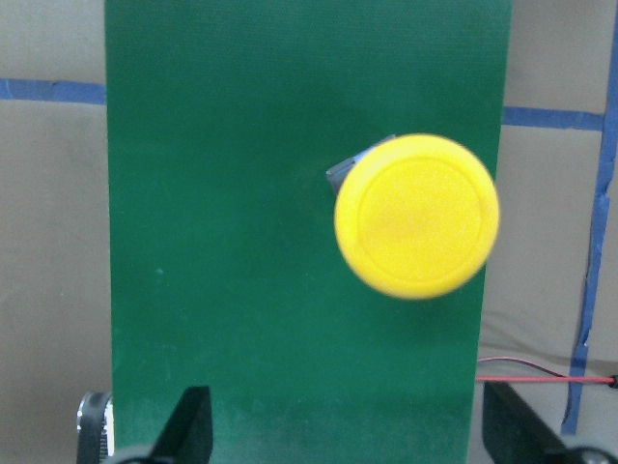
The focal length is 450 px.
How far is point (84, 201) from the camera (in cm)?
23.8
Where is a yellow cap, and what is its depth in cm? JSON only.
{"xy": [417, 210], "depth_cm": 13.3}
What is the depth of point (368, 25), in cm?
16.5
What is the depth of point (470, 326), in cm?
18.2
